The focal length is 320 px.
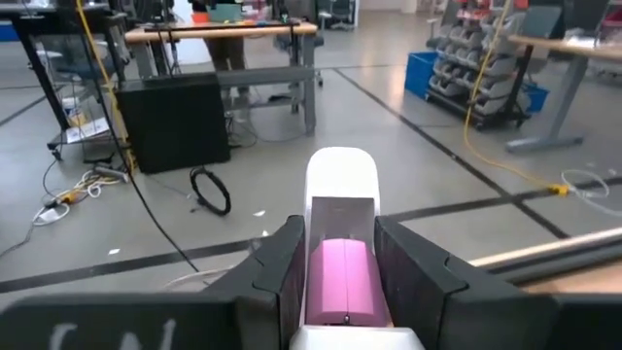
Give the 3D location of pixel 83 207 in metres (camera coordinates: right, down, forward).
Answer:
(-1.335, 0.171, 1.804)

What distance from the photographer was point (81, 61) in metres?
2.630

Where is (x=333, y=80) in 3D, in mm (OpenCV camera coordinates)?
(271, -1317, 4237)

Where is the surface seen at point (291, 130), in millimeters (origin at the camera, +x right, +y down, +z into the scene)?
(-203, -424, 2832)

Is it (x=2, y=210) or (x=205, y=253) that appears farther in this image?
(x=2, y=210)

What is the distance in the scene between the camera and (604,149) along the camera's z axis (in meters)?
2.565

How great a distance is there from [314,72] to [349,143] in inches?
25.70

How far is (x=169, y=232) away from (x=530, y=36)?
2.722 m

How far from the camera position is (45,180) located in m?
2.035

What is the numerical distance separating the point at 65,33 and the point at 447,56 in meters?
3.213

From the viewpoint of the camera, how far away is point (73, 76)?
103.81 inches

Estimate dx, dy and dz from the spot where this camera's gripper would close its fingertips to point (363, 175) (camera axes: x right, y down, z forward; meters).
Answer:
(0.008, -0.020, 0.006)

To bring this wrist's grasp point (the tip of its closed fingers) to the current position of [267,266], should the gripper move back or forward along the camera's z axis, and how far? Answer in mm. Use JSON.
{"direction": "back", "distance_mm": 39}

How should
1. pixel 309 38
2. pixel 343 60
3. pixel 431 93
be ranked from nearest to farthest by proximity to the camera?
pixel 309 38 < pixel 431 93 < pixel 343 60

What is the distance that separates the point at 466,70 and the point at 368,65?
80.50 inches

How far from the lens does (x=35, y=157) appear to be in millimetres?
2293

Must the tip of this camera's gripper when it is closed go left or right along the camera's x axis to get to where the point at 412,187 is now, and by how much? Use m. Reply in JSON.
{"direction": "right", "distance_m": 0.652}

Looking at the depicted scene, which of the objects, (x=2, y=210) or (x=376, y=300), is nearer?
(x=376, y=300)

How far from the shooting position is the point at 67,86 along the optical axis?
2.714 meters

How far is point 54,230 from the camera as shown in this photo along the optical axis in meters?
1.631

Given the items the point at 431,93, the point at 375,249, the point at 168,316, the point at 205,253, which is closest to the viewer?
the point at 168,316

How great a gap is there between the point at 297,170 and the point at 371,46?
12.780 feet

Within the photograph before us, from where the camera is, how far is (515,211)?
1892mm

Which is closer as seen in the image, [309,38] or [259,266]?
[259,266]

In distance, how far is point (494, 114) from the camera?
2903mm

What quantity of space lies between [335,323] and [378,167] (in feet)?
7.551

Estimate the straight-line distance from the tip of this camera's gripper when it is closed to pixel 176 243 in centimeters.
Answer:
164.3
